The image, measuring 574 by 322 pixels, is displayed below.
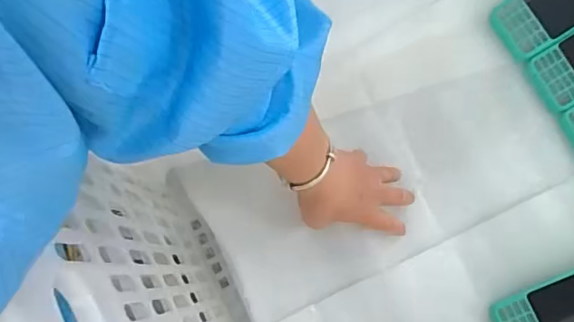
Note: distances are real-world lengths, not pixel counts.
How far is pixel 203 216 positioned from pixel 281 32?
0.326 m

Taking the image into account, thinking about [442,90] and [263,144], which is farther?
[442,90]

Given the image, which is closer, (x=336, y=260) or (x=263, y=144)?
(x=263, y=144)

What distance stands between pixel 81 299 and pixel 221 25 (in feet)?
0.512

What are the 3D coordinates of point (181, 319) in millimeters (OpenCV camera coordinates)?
(-82, 124, 423)

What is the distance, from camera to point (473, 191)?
1.938ft

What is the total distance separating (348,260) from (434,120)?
7.47 inches

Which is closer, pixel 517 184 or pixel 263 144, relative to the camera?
pixel 263 144

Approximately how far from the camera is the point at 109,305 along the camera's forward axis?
0.310m

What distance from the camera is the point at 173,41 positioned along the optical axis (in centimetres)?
26.0

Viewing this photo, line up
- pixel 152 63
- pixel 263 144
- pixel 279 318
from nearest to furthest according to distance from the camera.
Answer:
pixel 152 63, pixel 263 144, pixel 279 318

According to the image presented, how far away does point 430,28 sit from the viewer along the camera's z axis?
623 millimetres

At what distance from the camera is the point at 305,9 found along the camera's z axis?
14.04 inches

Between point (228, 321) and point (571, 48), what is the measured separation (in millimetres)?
493

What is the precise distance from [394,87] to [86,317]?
438 mm

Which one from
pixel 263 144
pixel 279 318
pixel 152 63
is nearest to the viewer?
pixel 152 63

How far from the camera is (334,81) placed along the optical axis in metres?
0.614

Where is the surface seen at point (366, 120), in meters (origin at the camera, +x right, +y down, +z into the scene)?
(0.092, -0.047, 0.611)

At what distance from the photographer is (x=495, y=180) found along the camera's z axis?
58.9 cm

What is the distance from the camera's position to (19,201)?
188mm

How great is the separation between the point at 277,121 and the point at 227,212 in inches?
10.31

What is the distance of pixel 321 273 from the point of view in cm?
58.0

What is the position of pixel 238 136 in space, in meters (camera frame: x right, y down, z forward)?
(-0.032, -0.016, 0.353)
